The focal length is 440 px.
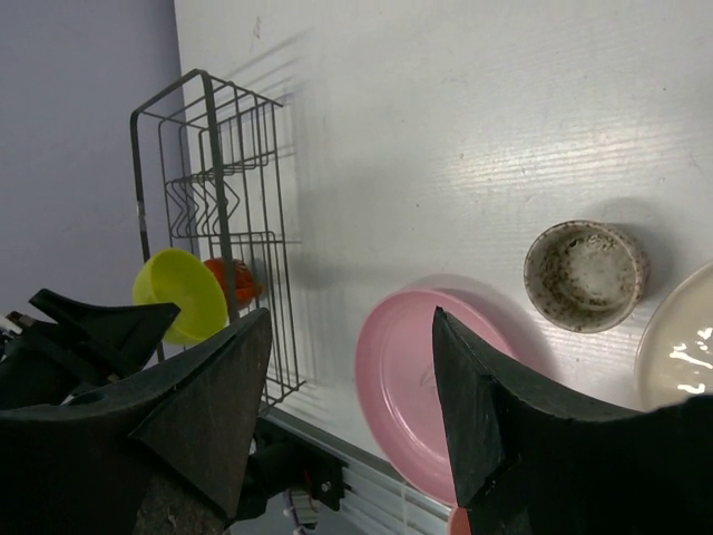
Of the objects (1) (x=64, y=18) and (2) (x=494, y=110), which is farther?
(1) (x=64, y=18)

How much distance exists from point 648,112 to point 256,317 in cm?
27.6

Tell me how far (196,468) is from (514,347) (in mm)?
314

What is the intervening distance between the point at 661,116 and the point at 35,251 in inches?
30.39

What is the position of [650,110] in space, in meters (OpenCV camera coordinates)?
(0.178, -0.097, 0.271)

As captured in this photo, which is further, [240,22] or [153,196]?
[153,196]

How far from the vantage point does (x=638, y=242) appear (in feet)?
0.927

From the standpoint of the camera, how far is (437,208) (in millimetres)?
397

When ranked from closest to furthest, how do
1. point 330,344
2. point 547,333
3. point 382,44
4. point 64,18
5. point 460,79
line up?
1. point 547,333
2. point 460,79
3. point 382,44
4. point 330,344
5. point 64,18

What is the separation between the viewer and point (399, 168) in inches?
16.68

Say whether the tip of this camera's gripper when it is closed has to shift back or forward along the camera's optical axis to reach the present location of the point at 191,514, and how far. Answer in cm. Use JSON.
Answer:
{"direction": "back", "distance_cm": 6.6}

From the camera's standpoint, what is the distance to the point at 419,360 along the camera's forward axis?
0.428 meters

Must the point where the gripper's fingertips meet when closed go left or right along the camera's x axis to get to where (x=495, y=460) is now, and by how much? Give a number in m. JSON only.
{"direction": "right", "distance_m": 0.027}

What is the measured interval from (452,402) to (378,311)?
326 millimetres

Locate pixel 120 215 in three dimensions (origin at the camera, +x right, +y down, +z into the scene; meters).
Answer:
(-0.405, -0.082, 0.720)

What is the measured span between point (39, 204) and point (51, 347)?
41.1cm

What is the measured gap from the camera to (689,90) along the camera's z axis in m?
0.256

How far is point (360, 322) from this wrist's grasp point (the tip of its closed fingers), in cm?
34.4

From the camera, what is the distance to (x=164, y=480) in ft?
0.236

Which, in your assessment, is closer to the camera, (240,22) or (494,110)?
(494,110)

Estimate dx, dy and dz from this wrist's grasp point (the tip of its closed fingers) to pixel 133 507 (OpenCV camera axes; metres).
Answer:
(-0.030, 0.019, -0.083)

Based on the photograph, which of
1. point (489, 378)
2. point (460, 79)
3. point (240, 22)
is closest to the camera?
point (489, 378)

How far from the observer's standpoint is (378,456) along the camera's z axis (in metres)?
0.500

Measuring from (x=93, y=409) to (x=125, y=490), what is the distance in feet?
0.042

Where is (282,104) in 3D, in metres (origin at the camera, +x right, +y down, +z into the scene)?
(-0.104, -0.201, 0.546)

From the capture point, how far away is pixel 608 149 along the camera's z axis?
0.290 meters

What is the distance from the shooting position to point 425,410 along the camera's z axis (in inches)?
16.99
